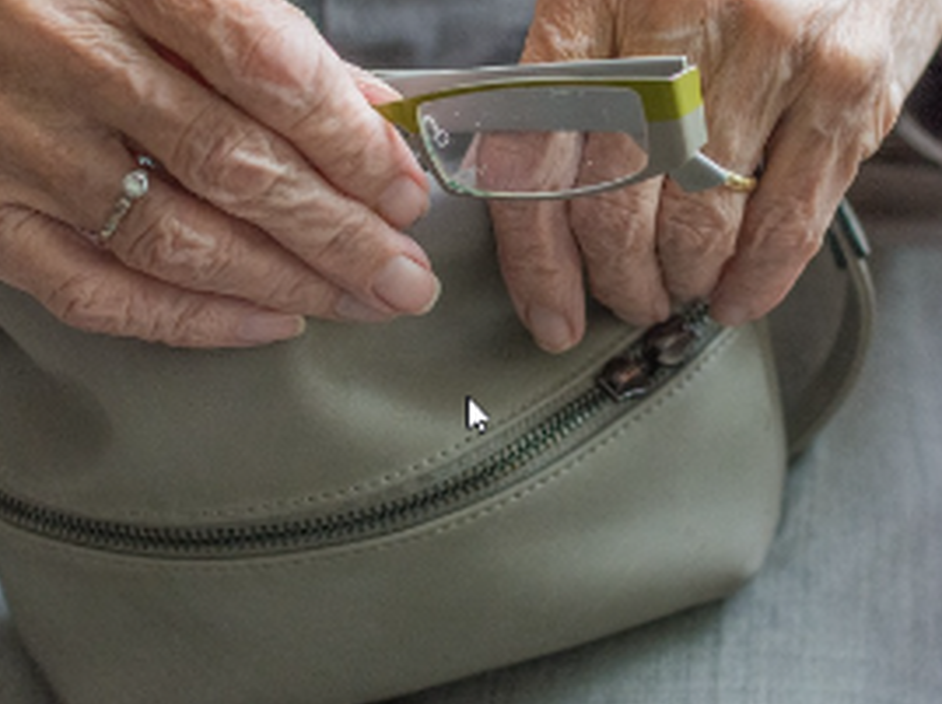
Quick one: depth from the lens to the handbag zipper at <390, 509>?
47 cm.
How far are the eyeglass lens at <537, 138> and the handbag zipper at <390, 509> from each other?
10 cm.
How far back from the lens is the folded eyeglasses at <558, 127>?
43 cm.
